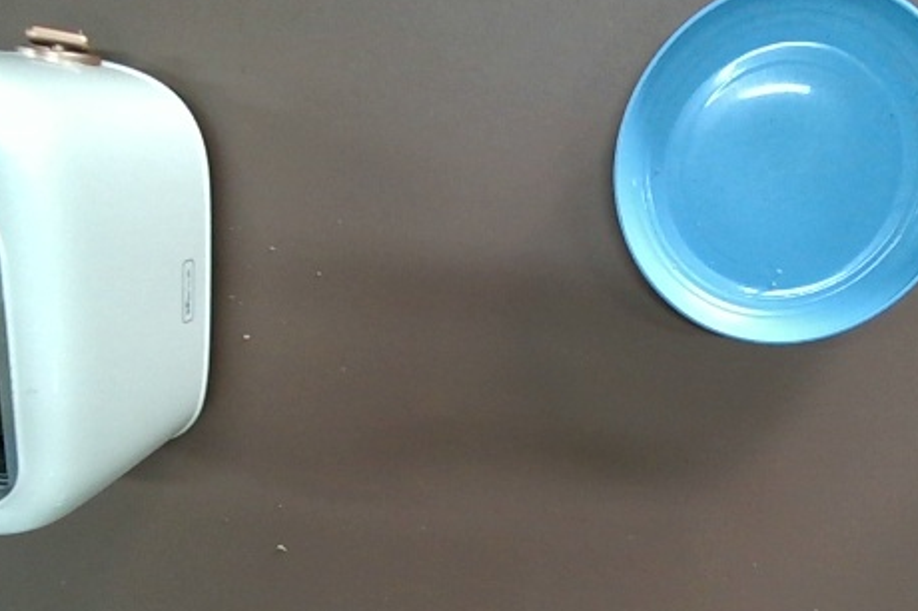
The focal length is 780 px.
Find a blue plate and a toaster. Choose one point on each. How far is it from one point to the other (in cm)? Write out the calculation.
Blue plate: pixel (793, 170), depth ≈ 44.8 cm
Toaster: pixel (52, 170), depth ≈ 32.6 cm
Offset across the image ≈ 35.7 cm
Depth offset = 44.8 - 32.6 = 12.2 cm
Total distance = √(offset across the image² + depth offset²) = √(35.7² + 12.2²) = 37.7 cm
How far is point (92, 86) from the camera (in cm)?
37.4
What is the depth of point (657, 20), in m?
0.429
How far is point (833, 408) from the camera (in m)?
0.505
